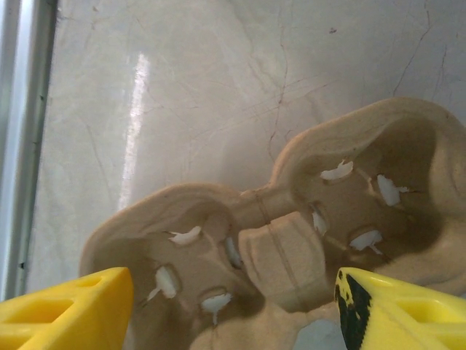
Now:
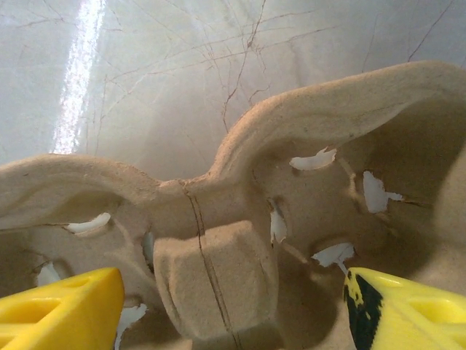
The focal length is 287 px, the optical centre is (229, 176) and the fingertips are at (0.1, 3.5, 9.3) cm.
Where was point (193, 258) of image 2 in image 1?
[266, 237]
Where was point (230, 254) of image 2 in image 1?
[289, 232]
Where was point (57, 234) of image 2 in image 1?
[165, 245]
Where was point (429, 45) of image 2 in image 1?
[407, 81]
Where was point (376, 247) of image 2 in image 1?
[399, 231]
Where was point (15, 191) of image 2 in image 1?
[160, 207]
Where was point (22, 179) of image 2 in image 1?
[164, 199]
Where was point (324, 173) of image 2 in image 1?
[347, 180]
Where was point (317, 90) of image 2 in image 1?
[326, 125]
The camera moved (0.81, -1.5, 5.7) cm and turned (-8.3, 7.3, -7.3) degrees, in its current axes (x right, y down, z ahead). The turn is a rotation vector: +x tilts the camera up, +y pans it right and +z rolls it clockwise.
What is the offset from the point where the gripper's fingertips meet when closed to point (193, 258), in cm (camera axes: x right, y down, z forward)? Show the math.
Match in image 1: (266, 237)
Lens distortion: small
With the camera's turn undone = (266, 237) rotated by (8.3, -7.3, 7.3) degrees = (224, 196)
Shift in y = 196 - 258 = -62 px
Pixels from centre = 196 - 176 = 20 px
Depth = (focal length * move down - pixels from centre * move ahead) / shift = (287 * (-1.5) - 20 * 5.7) / (-62) = (-430.5 - 114) / (-62) = -544.5 / (-62) = 8.8 cm
Right of the camera = (x - centre x) * depth / focal length = (193 - 229) * 8.8 / 287 = -1.1 cm
Down from the camera = (y - centre y) * depth / focal length = (258 - 176) * 8.8 / 287 = 2.5 cm
From the fingertips = (right, down, depth) - fingertips = (-1.1, 2.5, 8.8) - (0.1, 3.5, 9.3) = (-1.2, -1.0, -0.5) cm
If I closed now, would that point be between the fingertips? maybe
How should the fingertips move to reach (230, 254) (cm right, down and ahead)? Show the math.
Match in image 1: (289, 232)
Lens distortion: small
With the camera's turn undone = (289, 232) rotated by (8.3, -7.3, 7.3) degrees = (246, 194)
Shift in y = 194 - 254 = -60 px
Pixels from centre = 194 - 176 = 18 px
Depth = (focal length * move down - pixels from centre * move ahead) / shift = (287 * (-1.5) - 18 * 5.7) / (-60) = (-430.5 - 102.6) / (-60) = -533.1 / (-60) = 8.9 cm
Right of the camera = (x - centre x) * depth / focal length = (230 - 229) * 8.9 / 287 = 0.0 cm
Down from the camera = (y - centre y) * depth / focal length = (254 - 176) * 8.9 / 287 = 2.4 cm
From the fingertips = (right, down, depth) - fingertips = (0.0, 2.4, 8.9) - (0.1, 3.5, 9.3) = (-0.1, -1.1, -0.4) cm
If I closed now, would that point be between the fingertips? maybe
